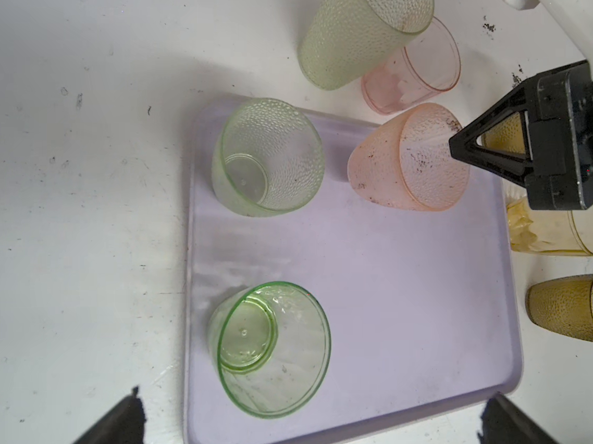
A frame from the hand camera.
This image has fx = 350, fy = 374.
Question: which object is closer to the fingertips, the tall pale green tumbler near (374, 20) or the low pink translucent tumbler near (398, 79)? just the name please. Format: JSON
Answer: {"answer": "tall pale green tumbler"}

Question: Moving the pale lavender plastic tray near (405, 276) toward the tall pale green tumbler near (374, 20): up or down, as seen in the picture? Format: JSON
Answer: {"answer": "up"}

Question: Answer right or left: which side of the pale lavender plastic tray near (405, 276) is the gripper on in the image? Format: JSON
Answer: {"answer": "left"}

